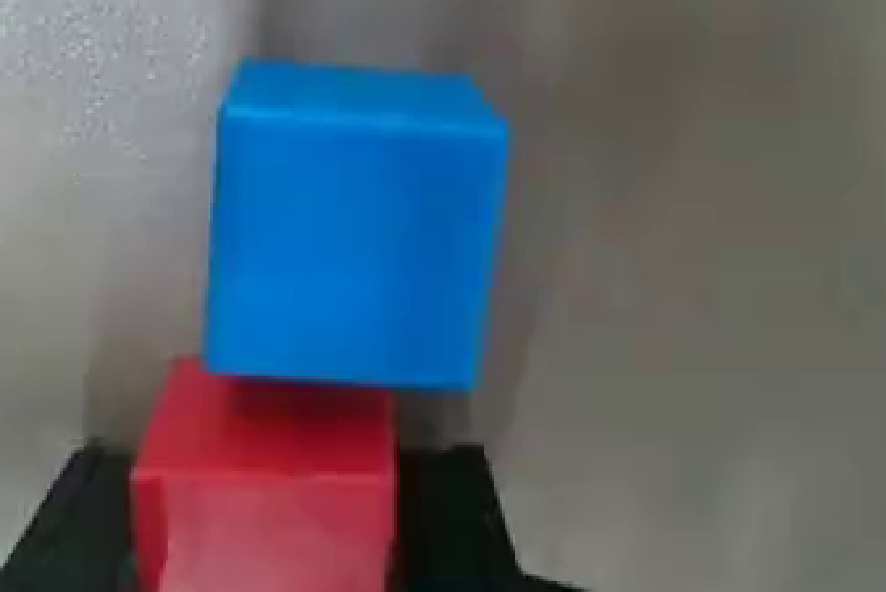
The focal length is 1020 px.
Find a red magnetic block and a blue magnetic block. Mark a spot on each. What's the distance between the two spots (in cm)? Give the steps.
Red magnetic block: pixel (269, 567), depth ~ 12.6 cm
Blue magnetic block: pixel (350, 232), depth ~ 12.6 cm
Gap across the image ~ 4.3 cm
Depth gap = 12.6 - 12.6 = 0.0 cm
Total distance = sqrt(gap across the image**2 + depth gap**2) = sqrt(4.3**2 + 0.0**2) = 4.3 cm
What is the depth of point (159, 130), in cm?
15.6
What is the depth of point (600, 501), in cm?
17.4
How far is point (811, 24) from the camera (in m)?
0.15
